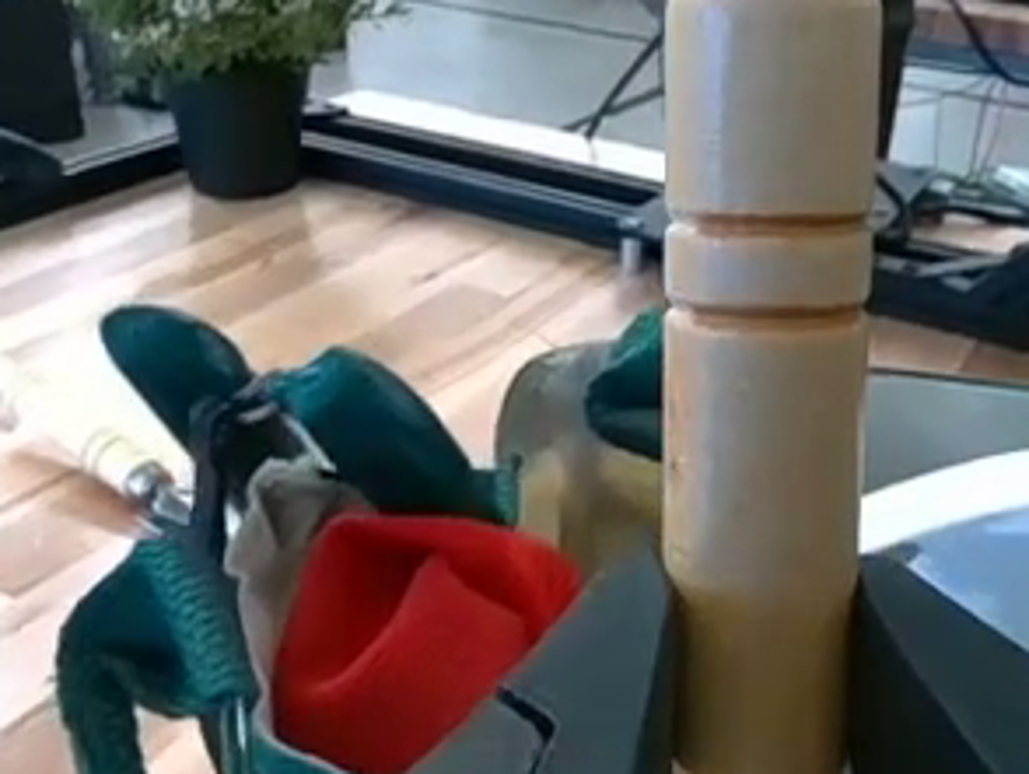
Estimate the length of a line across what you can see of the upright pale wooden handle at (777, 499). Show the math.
True size ≈ 1.7 cm
Edges: (664, 497), (856, 502)
Apparent size = sqrt((856 - 664)^2 + (502 - 497)^2) = 192 px
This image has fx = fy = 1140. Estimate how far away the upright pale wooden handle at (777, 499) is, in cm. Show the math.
Depth = focal length * true size / apparent size = 1140 * 1.7 / 192 = 10.1 cm
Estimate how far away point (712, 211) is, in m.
0.092
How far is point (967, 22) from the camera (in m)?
1.532
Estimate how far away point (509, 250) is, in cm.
64.4
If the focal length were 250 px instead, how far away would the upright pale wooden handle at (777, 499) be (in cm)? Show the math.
Depth = focal length * true size / apparent size = 250 * 1.7 / 192 = 2.2 cm
